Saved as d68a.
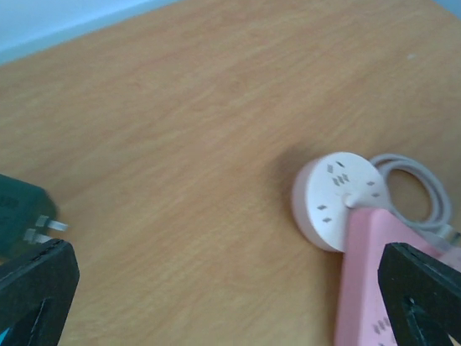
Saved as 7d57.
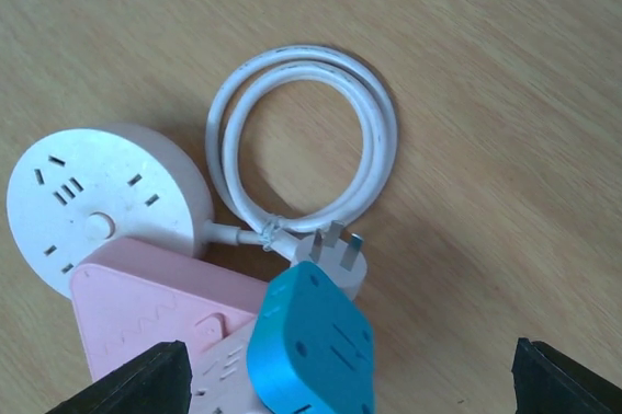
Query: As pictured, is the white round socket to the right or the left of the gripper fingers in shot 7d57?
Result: Left.
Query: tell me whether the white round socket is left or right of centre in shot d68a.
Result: Right.
